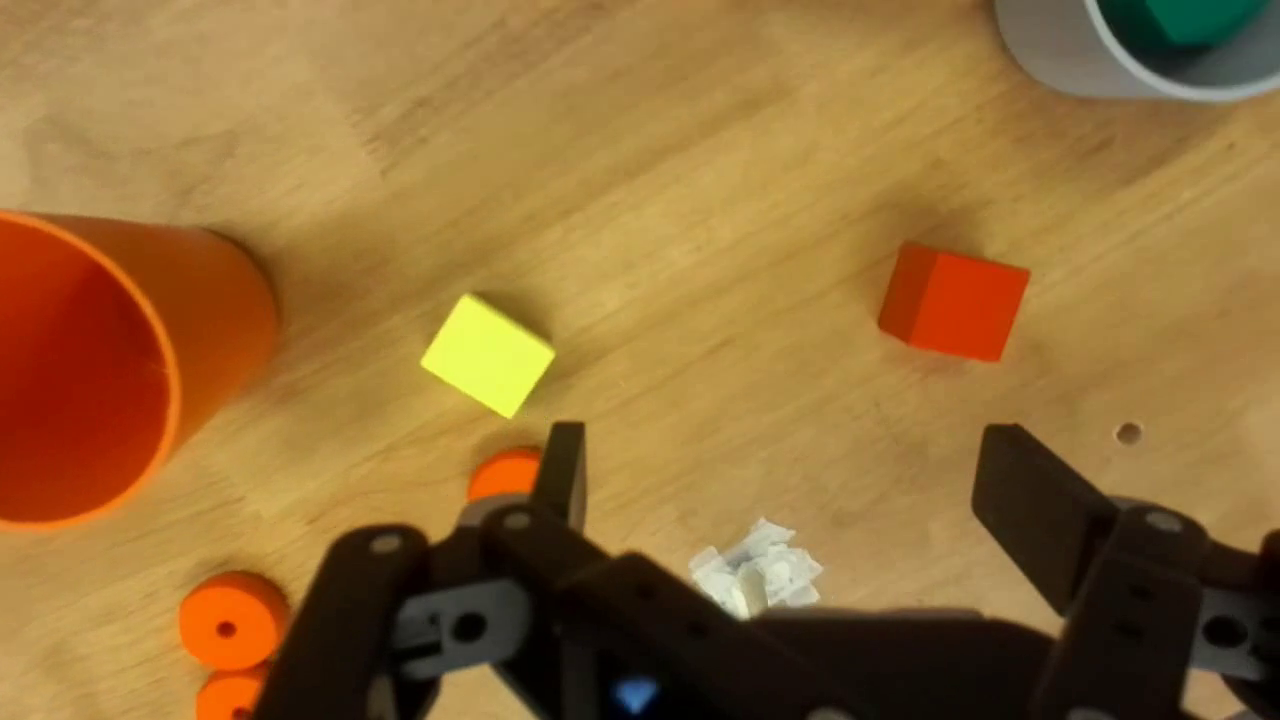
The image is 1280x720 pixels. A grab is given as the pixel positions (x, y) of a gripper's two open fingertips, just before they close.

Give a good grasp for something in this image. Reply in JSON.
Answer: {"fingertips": [[920, 401], [995, 193]]}

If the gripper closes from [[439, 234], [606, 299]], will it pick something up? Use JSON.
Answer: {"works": false, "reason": "slips"}

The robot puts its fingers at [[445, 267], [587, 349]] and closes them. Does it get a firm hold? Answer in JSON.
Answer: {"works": true}

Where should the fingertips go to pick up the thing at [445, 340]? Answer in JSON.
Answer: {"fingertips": [[425, 294], [565, 386]]}

